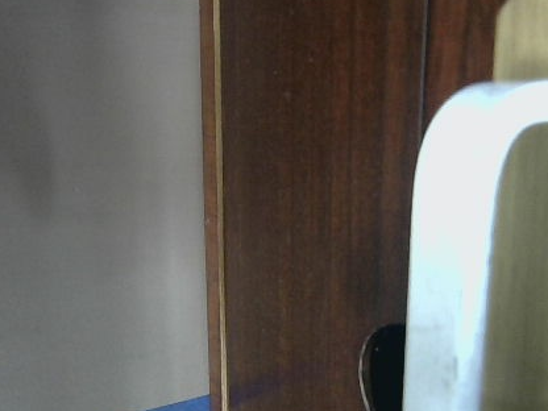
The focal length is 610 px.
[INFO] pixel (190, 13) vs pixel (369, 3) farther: pixel (190, 13)
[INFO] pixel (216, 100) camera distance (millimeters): 242
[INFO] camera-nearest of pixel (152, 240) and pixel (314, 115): pixel (314, 115)
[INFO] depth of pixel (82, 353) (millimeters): 238
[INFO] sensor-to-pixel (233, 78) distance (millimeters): 230
